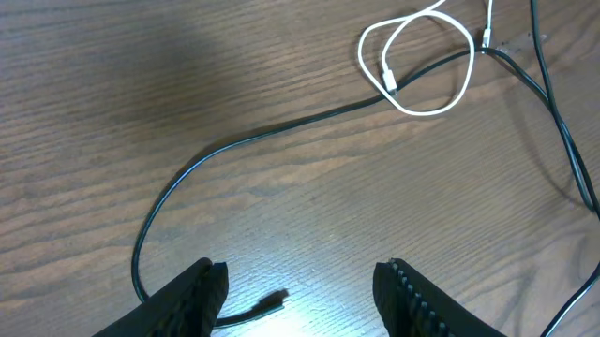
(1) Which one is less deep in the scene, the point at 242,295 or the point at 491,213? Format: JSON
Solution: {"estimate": "point at 242,295"}
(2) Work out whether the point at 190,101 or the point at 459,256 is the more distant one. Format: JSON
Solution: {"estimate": "point at 459,256"}
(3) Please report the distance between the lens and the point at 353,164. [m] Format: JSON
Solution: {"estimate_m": 0.282}
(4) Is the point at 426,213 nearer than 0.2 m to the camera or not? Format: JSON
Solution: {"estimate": false}
